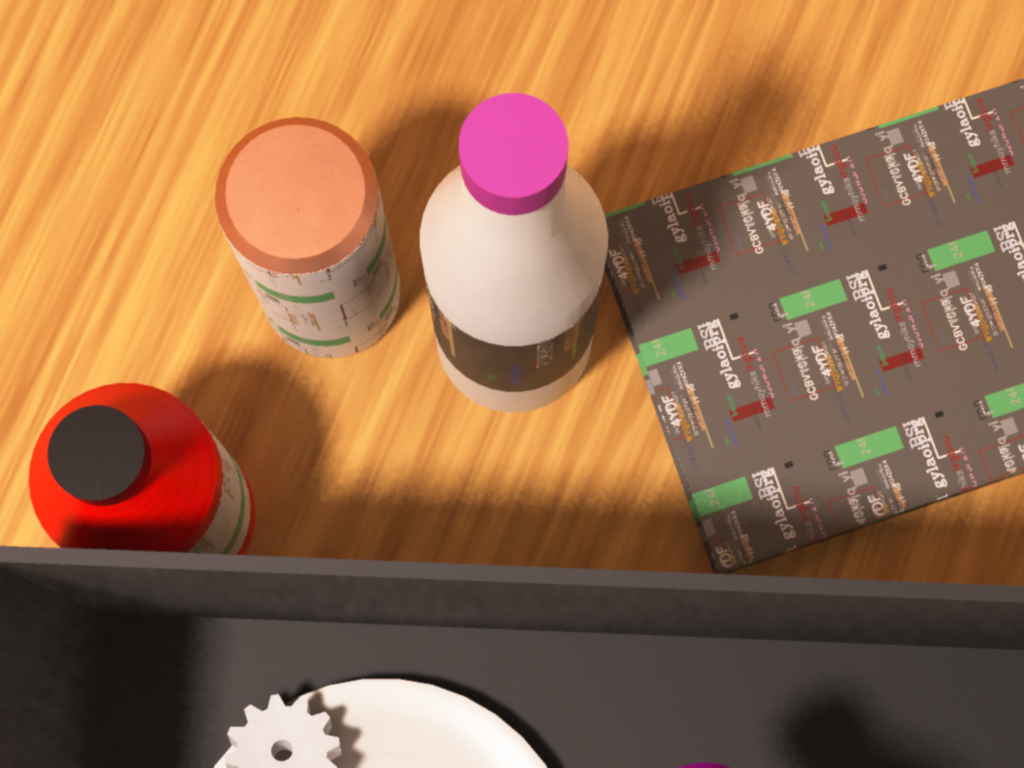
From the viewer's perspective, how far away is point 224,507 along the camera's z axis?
68.4cm

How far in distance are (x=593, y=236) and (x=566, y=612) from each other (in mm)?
131

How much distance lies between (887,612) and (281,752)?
0.233 meters

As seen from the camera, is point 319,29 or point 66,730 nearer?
point 66,730

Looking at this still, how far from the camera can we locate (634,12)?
0.799 meters

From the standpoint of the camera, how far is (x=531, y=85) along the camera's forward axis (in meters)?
0.793

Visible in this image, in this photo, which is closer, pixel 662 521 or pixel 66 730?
pixel 66 730

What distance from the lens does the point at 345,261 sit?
64.9 centimetres

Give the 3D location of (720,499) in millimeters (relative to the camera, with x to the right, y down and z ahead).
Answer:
(77, 43, 742)

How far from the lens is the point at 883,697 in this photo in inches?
29.19

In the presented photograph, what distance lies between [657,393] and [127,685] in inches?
8.86

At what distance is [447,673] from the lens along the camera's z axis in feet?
2.439

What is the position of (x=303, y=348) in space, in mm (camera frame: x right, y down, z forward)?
(-79, -13, 757)

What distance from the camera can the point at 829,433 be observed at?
0.747 m

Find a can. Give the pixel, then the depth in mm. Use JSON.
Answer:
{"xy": [310, 235], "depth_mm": 642}

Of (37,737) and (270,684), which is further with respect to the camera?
(270,684)

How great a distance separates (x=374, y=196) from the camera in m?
0.648

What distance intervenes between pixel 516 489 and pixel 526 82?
16.3 cm
